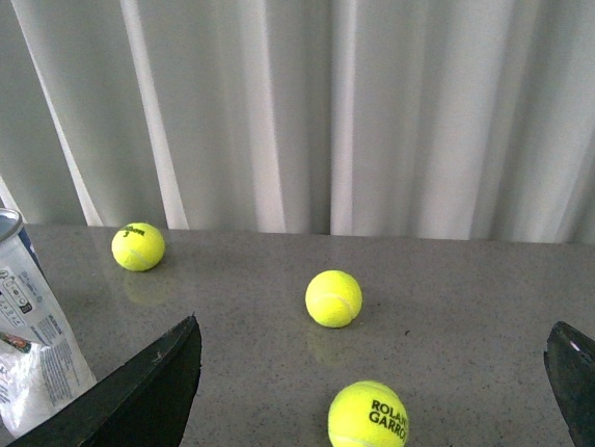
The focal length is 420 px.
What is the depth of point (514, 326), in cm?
51.1
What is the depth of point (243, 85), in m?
0.61
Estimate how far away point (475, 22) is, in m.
0.53
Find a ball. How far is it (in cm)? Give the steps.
Location: (368, 419)
Endpoints: (328, 424), (408, 424)
Apparent span = 408 − 328 = 80 px
Actual span ≈ 6.7 cm
Depth = focal length × actual span ÷ apparent span = 420 × 6.7 ÷ 80 = 35.2 cm
